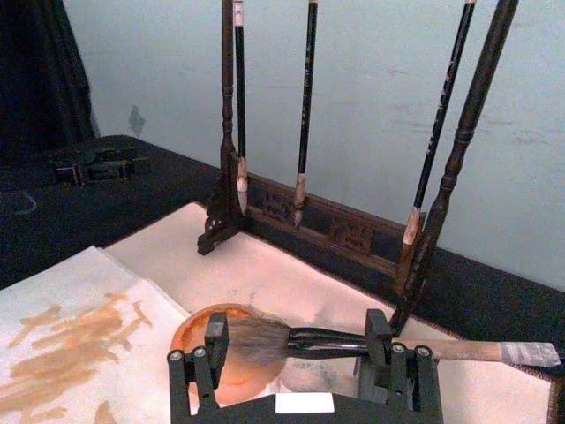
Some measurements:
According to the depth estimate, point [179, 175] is 673 mm from the camera.
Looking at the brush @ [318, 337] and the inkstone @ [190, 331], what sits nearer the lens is the brush.
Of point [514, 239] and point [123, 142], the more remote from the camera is point [123, 142].
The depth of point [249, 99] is 598 mm.
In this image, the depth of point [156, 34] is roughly 673 mm.
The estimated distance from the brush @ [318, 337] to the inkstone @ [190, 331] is 137 mm.
